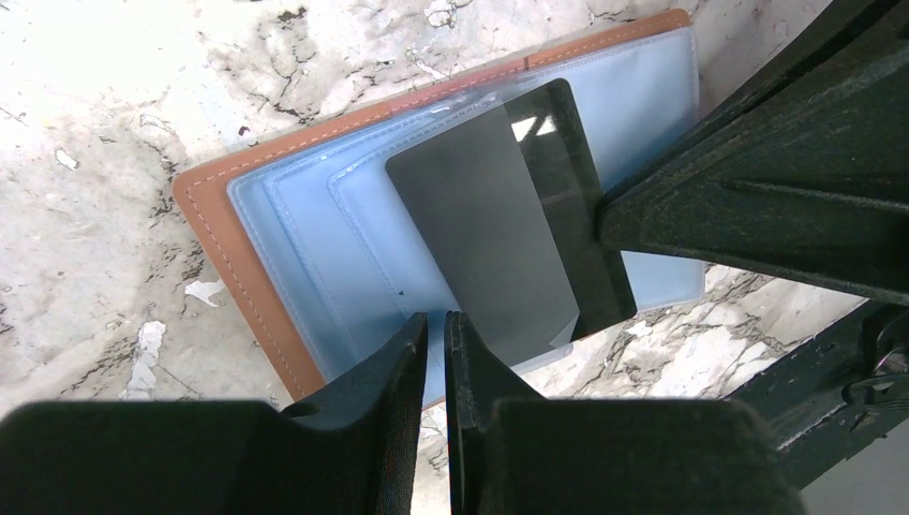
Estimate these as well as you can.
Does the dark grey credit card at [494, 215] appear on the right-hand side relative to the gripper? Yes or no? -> Yes.
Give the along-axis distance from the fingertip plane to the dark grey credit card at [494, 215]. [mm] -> 18 mm.
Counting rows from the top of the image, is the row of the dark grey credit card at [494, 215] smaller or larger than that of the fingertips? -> Smaller.
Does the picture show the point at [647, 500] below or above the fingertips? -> Below.
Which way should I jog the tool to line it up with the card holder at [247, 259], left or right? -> Left.
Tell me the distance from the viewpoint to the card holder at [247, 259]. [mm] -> 125 mm.
